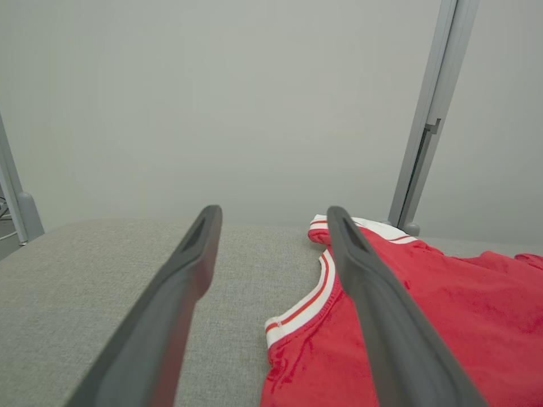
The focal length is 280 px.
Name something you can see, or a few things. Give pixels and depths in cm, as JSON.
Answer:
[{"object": "shirt", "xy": [486, 316], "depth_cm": 25.6}]

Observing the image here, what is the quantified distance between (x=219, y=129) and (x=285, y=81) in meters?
0.187

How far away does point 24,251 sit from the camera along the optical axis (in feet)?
1.209

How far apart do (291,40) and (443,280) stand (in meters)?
0.517

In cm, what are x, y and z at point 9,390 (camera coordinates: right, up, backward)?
(-18.6, -13.3, -19.4)

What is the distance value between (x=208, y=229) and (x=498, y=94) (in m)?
0.730

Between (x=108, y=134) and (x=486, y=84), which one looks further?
(x=108, y=134)

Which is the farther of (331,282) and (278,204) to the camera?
(278,204)

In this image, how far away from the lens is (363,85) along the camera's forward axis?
0.578 m

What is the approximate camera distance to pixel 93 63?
61.5 centimetres

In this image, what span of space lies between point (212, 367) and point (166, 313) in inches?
7.15

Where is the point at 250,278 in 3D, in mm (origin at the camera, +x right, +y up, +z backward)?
(-22, -84, -310)

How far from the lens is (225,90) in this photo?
613mm

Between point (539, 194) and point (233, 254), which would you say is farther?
point (539, 194)

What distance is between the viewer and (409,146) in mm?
626

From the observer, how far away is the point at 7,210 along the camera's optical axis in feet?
3.623

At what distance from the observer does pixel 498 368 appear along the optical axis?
0.685ft

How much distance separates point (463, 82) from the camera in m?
0.554
